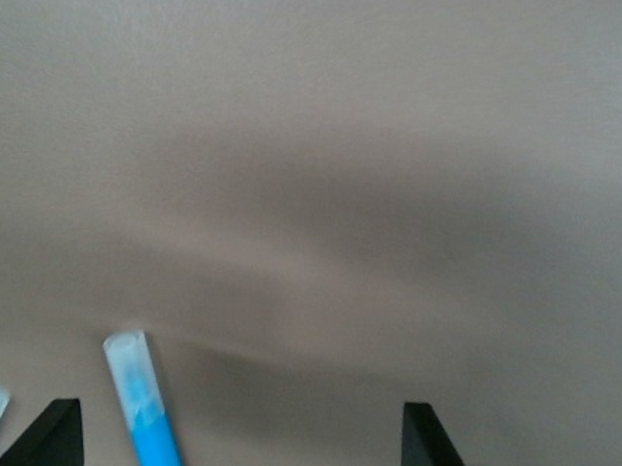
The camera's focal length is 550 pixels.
Measure how far the blue marker at (x=127, y=349) is from the gripper's fingertips. (in cm) Tell me briefly.

The Euclidean distance from the gripper fingertips to the blue marker at (x=127, y=349) is 6.6 cm.

